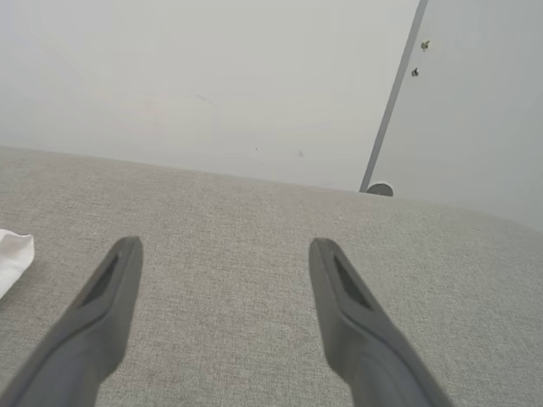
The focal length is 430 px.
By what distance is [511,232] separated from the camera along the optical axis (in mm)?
441

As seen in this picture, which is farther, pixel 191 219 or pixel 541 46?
pixel 541 46

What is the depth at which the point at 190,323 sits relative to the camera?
0.247m

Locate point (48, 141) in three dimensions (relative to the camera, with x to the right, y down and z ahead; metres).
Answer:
(-0.321, -0.088, 0.580)

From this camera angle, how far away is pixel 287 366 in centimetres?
23.8

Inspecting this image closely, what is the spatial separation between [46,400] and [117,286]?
27mm

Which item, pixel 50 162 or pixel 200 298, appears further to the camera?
pixel 50 162

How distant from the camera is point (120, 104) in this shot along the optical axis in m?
0.561

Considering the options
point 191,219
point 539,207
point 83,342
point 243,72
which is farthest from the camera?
point 539,207

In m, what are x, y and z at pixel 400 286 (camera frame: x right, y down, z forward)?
(0.090, 0.058, 0.319)

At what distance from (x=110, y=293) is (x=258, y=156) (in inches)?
21.28

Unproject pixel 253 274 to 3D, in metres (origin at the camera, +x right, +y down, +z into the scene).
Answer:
(-0.013, 0.048, 0.294)

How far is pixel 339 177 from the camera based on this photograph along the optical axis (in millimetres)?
645

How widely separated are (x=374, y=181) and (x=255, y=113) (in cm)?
23.4

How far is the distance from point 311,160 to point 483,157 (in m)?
0.266

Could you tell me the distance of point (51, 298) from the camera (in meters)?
0.238

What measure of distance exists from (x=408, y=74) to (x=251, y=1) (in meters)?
0.242

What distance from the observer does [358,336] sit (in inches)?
3.26

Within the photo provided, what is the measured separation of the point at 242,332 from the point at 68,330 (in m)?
0.182

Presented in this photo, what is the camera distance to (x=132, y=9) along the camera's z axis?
1.629 feet

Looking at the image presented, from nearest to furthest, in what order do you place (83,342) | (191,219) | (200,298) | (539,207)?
1. (83,342)
2. (200,298)
3. (191,219)
4. (539,207)

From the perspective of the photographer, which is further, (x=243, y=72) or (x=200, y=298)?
(x=243, y=72)

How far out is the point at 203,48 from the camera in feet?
1.737
